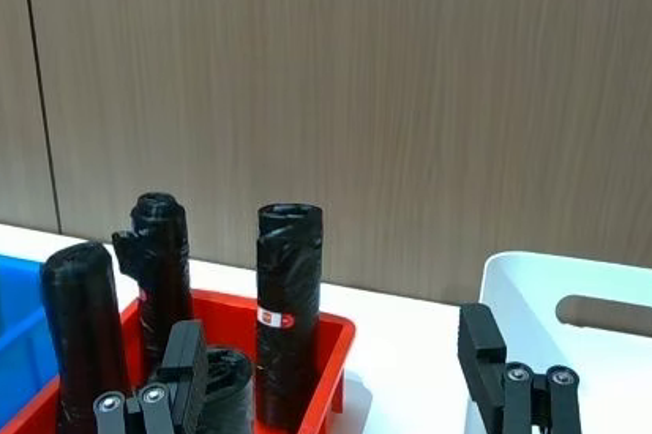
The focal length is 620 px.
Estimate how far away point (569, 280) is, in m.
0.471
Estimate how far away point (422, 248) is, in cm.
61.2
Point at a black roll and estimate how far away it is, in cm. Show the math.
Location: (76, 276)
Endpoints: (60, 372), (124, 366)
Apparent size = √((124 - 60)² + (372 - 366)²) = 64 px
Real size ≈ 3.7 cm
Distance = focal length · real size / apparent size = 620 · 3.7 / 64 = 35.8 cm
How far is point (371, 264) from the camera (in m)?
0.634
